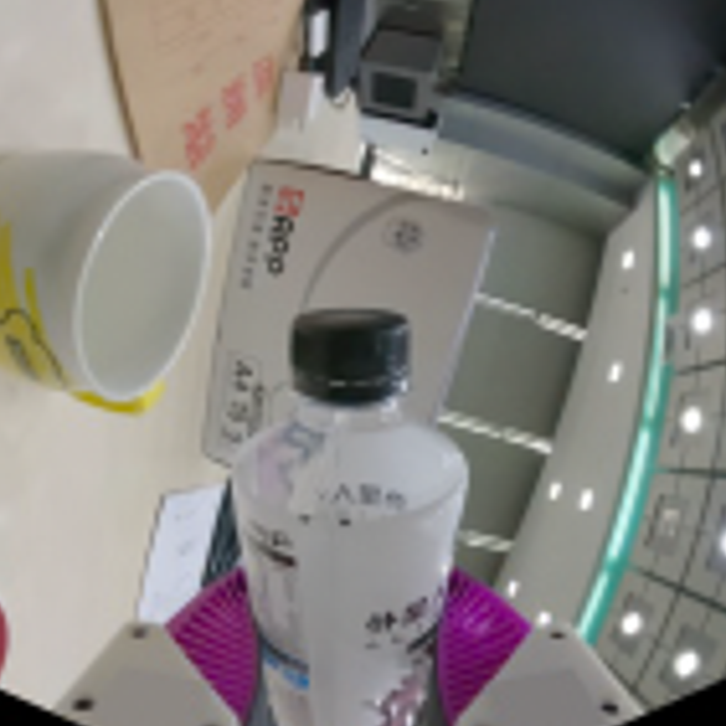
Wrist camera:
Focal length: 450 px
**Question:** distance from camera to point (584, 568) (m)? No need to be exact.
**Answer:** ~3.22 m

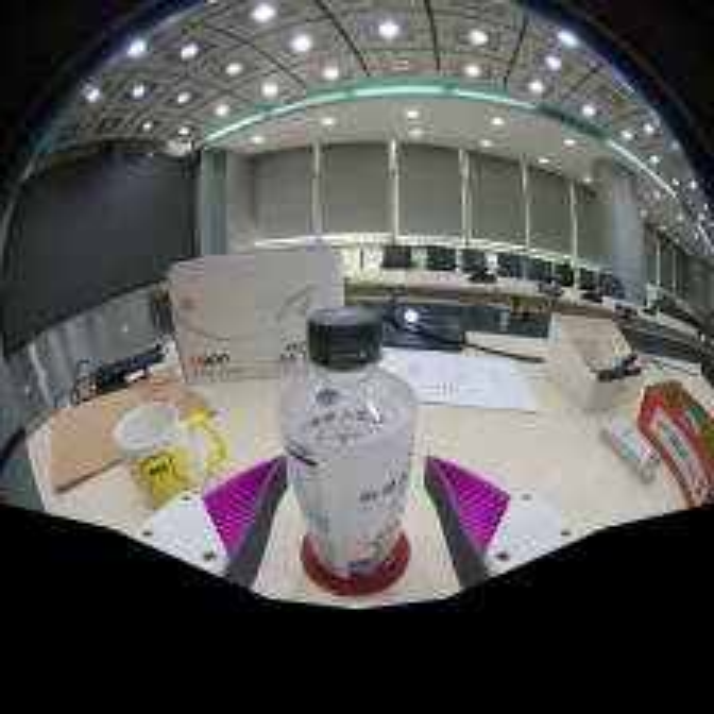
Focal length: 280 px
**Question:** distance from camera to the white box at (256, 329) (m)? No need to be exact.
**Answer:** ~0.45 m

